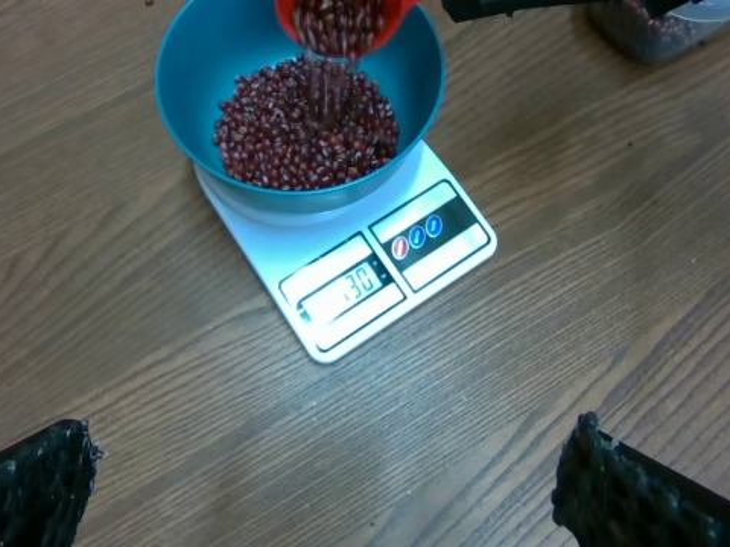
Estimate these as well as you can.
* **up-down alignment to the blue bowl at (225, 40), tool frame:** Up: 7 cm.
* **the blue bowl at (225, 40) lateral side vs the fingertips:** Left.
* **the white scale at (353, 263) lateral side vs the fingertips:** Right.
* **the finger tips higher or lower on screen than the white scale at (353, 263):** Lower.
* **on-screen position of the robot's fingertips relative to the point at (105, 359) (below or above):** Below.
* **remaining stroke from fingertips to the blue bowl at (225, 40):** 29 cm.
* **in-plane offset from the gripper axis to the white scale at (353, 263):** Right: 1 cm, then down: 7 cm.
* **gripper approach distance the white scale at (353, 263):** 23 cm.
